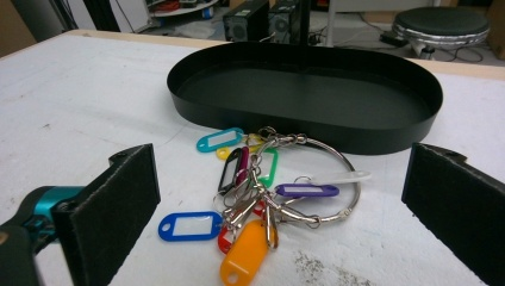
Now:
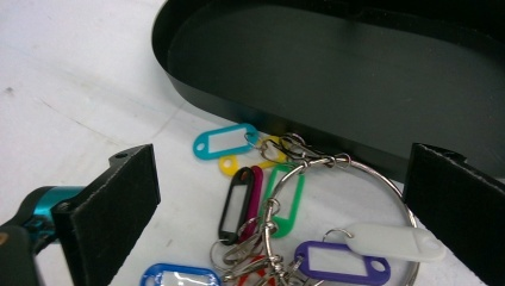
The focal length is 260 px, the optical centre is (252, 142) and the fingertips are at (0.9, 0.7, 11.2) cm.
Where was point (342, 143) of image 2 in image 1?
[300, 127]
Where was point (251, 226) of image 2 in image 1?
[242, 174]
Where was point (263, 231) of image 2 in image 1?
[251, 172]
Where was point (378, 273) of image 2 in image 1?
[330, 190]
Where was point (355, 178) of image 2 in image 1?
[313, 153]
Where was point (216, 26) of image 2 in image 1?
[210, 81]
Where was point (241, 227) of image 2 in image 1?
[235, 177]
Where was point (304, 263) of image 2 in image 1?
[281, 190]
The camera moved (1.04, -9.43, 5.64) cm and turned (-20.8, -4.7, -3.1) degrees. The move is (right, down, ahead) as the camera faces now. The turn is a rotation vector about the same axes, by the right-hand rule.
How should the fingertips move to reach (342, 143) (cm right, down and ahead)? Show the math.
Match in image 1: (300, 127)
Lens distortion: small
With the camera's turn undone = (300, 127) rotated by (20.8, 4.7, 3.1) degrees = (332, 28)
Parallax in y = 28 - 143 = -115 px
Pixels from centre = 28 - 142 = -114 px
Depth = (focal length * move down - pixels from centre * move ahead) / parallax = (260 * (-9.43) - (-114) * 5.64) / (-115) = (-2451.8 - (-642.96)) / (-115) = -1808.84 / (-115) = 15.7 cm
Right of the camera = (x - centre x) * depth / focal length = (342 - 252) * 15.7 / 260 = 5.4 cm
Down from the camera = (y - centre y) * depth / focal length = (143 - 142) * 15.7 / 260 = 0.1 cm
From the fingertips = (right, down, depth) - fingertips = (5.4, 0.1, 15.7) - (0.9, 0.7, 11.2) = (4.5, -0.6, 4.5) cm
Would the fingertips close on that exact spot? no
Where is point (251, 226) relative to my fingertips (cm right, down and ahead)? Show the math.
Match in image 1: (242, 174)
Lens distortion: small
With the camera's turn undone = (242, 174) rotated by (20.8, 4.7, 3.1) degrees = (264, 78)
Parallax in y = 78 - 226 = -148 px
Pixels from centre = 78 - 142 = -64 px
Depth = (focal length * move down - pixels from centre * move ahead) / parallax = (260 * (-9.43) - (-64) * 5.64) / (-148) = (-2451.8 - (-360.96)) / (-148) = -2090.84 / (-148) = 14.1 cm
Right of the camera = (x - centre x) * depth / focal length = (251 - 252) * 14.1 / 260 = -0.1 cm
Down from the camera = (y - centre y) * depth / focal length = (226 - 142) * 14.1 / 260 = 4.6 cm
From the fingertips = (right, down, depth) - fingertips = (-0.1, 4.6, 14.1) - (0.9, 0.7, 11.2) = (-1.0, 3.9, 2.9) cm
Would the fingertips close on that exact spot? no
